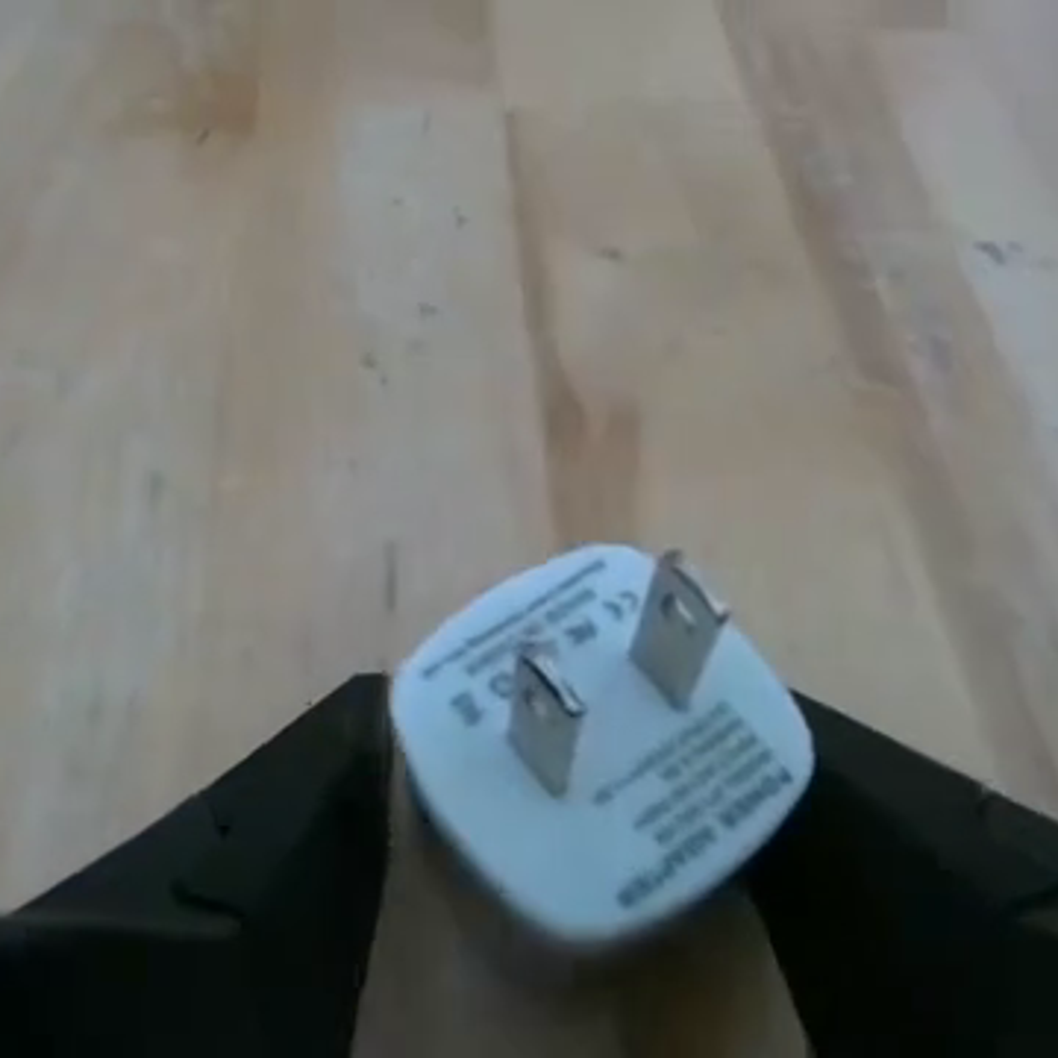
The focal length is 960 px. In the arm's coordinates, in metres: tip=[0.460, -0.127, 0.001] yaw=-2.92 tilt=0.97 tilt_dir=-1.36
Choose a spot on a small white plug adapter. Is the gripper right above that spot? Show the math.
Small white plug adapter: pixel (598, 733)
Where the gripper would land: (548, 706)
Gap right in the picture ≈ 0.001 m
Gap up in the picture ≈ -0.014 m
Picture right, in the arm's axes = (cos(yaw), sin(yaw)) = (cos(-2.92), sin(-2.92)) = (-0.976, -0.220)
Picture up, in the arm's axes = (-sin(yaw), cos(yaw)) = (0.220, -0.976)
Move = gap right × picture right + gap up × picture up = 0.001 × (-0.976, -0.220) + (-0.014) × (0.220, -0.976) = (-0.004, 0.013) m
Target = tip + move = (0.460, -0.127) + (-0.004, 0.013) = (0.456, -0.114) m
Length of the move = √((-0.004)² + 0.013²) = 0.014 m
Lined up (within 0.02 m)? 0.014 < 0.02, so yes
